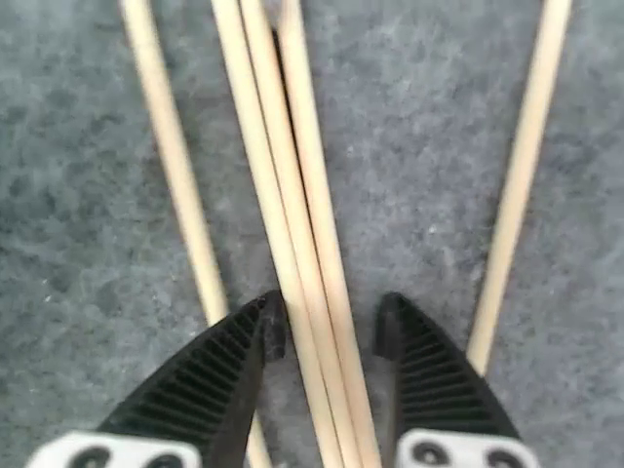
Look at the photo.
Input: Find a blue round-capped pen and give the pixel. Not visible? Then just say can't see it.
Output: can't see it
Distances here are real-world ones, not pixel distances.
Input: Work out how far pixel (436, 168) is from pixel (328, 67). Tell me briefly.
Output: The Euclidean distance from pixel (436, 168) to pixel (328, 67) measures 3.7 centimetres.
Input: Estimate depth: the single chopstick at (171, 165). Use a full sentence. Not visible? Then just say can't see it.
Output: Looking through the camera, the single chopstick at (171, 165) is about 10.4 centimetres away.
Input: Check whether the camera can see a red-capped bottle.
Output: no
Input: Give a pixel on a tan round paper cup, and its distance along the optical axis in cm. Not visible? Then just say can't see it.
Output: can't see it
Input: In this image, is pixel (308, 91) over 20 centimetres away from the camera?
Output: no
